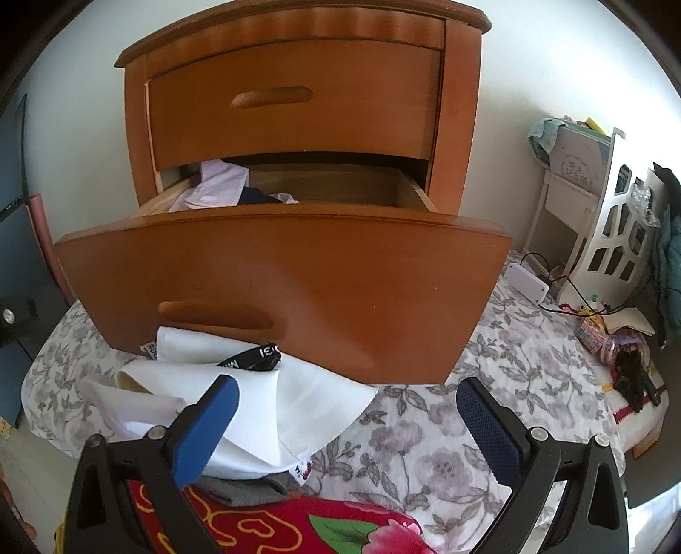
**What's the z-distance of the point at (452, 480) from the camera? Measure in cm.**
approximately 23.4 centimetres

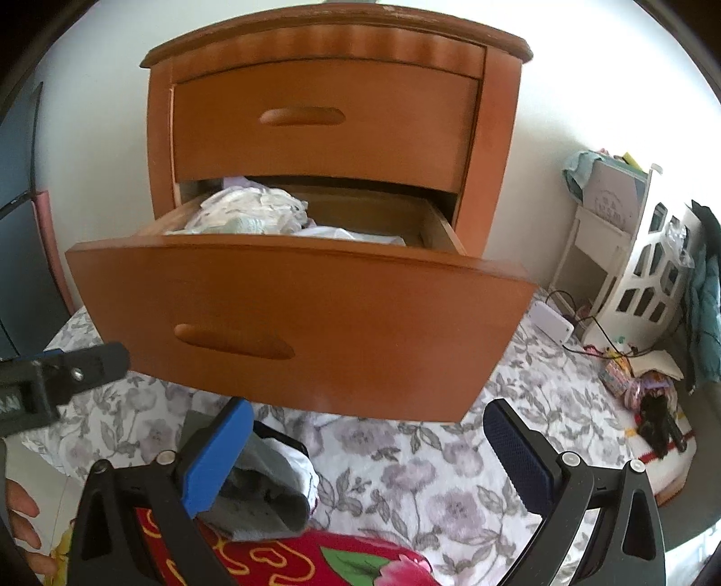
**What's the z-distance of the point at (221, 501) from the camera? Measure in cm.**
approximately 14.1 centimetres

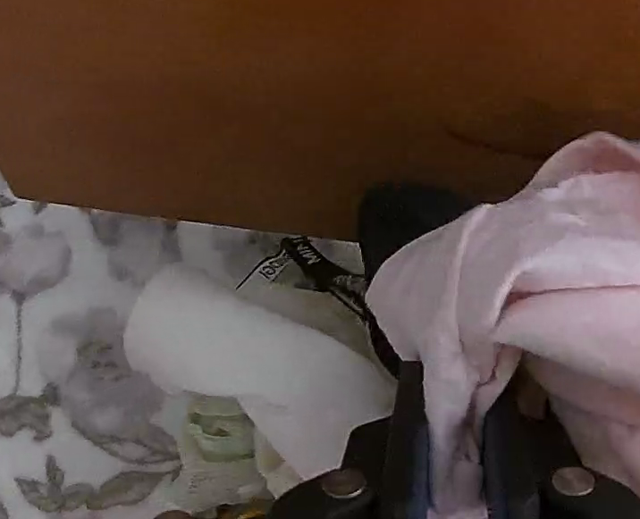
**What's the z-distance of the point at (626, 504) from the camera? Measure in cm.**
approximately 6.2 centimetres

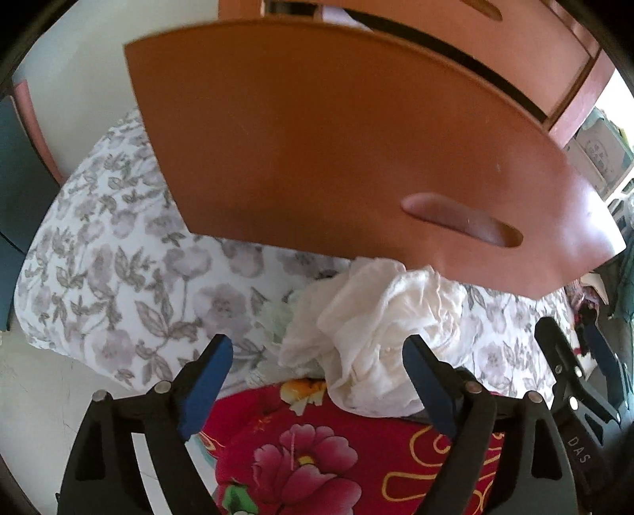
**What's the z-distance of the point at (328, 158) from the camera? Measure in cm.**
approximately 9.9 centimetres

